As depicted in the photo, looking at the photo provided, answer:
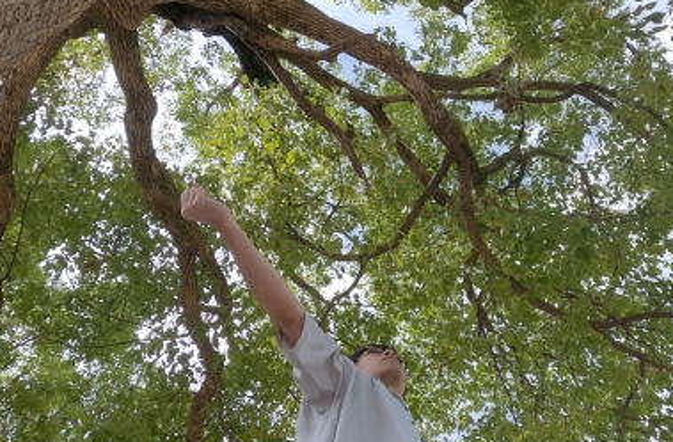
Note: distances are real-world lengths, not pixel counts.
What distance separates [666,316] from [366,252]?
266cm

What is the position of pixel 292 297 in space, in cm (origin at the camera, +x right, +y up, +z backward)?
(-15, -26, -219)

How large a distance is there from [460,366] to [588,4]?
3.90 metres

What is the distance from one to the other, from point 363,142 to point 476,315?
2042mm

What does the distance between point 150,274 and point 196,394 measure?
52.5 inches

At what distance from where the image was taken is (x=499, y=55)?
9189 mm

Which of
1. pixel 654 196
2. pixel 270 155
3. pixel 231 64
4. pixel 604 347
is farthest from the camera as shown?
pixel 231 64

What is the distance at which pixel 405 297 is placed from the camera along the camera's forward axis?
6715 millimetres

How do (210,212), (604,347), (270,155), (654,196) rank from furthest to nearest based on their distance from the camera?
1. (270,155)
2. (604,347)
3. (654,196)
4. (210,212)

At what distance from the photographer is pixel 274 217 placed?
5.47 meters

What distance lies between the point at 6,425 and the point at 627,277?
19.1 ft

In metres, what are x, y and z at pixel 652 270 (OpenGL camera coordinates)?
(2.78, -0.44, -5.47)

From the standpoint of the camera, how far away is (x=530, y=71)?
688 cm

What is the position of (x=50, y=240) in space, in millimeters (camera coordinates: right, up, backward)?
(-2756, -198, -6343)

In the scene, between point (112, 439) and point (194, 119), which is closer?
point (112, 439)

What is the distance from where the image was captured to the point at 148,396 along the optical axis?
226 inches

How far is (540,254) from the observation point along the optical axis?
207 inches

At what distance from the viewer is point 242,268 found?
210 cm

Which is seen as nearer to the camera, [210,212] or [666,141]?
[210,212]

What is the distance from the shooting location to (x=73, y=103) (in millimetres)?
8447

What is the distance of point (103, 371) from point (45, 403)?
2.80 m

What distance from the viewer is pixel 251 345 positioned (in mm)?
5411

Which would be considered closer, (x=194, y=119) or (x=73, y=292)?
(x=73, y=292)
